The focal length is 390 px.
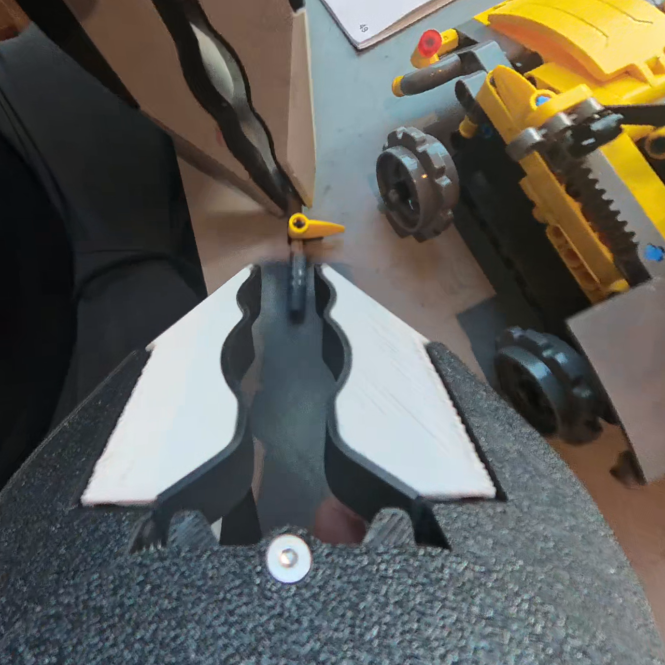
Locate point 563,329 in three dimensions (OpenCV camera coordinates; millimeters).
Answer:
(73, -2, 134)

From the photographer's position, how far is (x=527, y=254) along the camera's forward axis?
136mm

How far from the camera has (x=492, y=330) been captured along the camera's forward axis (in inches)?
6.21

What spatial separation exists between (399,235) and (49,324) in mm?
228

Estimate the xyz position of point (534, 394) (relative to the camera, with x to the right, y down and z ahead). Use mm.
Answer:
(63, 18, 133)

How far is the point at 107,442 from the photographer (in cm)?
6.9

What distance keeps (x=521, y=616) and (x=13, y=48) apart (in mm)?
460

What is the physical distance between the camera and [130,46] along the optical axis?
0.11 metres

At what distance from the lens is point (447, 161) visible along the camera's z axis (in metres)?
0.13

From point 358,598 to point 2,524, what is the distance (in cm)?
5.3

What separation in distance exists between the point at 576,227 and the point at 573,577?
0.303ft

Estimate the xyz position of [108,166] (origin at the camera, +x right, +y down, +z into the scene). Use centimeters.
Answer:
(-17.5, -13.1, 27.8)

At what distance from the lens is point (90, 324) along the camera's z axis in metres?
0.25

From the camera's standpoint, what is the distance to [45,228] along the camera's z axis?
0.810ft

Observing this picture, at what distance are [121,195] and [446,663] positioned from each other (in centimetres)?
32.7

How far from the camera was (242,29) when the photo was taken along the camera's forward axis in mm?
106

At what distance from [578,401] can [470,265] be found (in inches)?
2.52

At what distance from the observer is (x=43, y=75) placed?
10.85 inches
